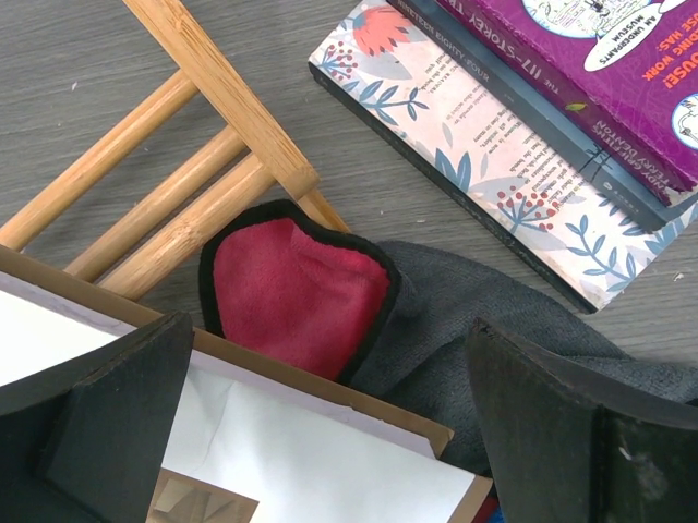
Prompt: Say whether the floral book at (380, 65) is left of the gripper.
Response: no

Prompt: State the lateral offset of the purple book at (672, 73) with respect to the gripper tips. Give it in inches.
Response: 5.2 to the right

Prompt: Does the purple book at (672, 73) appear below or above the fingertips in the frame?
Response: above

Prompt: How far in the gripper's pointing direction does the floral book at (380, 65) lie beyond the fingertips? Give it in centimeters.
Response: 15.9

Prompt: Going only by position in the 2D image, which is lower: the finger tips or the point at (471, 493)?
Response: the point at (471, 493)

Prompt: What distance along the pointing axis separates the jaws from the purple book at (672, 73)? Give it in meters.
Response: 0.088

